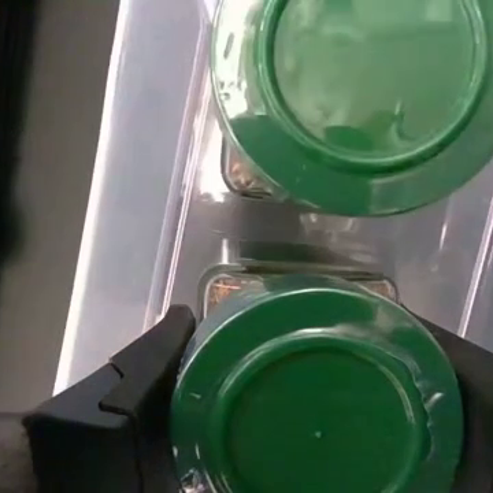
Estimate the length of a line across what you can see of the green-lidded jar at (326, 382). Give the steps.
True size ≈ 4.2 cm
Edge pixels: (177, 382), (458, 382)
Size in pixels = 458 − 177 = 281 px
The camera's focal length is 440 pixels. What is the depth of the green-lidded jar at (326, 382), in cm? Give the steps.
Distance = focal length × true size ÷ size in pixels = 440 × 4.2 ÷ 281 = 6.6 cm
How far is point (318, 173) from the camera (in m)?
0.061
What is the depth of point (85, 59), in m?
0.172
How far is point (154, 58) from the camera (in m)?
0.170
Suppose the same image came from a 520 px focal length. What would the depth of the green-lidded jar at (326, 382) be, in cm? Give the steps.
Distance = focal length × true size ÷ size in pixels = 520 × 4.2 ÷ 281 = 7.8 cm
